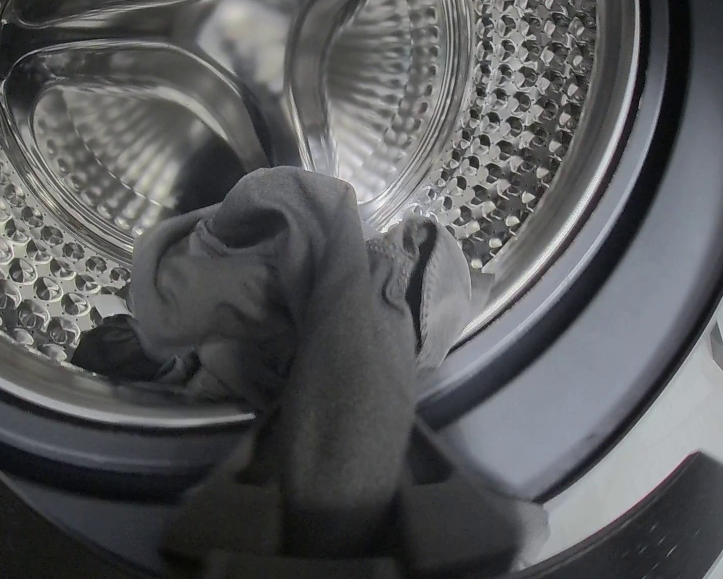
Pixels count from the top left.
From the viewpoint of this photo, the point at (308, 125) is 210 millimeters away.
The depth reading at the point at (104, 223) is 192 millimeters.
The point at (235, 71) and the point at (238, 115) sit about 38 millimeters from each other.
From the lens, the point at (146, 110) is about 150 millimeters away.
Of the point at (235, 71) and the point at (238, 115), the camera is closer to the point at (235, 71).
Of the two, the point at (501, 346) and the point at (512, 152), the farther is the point at (512, 152).
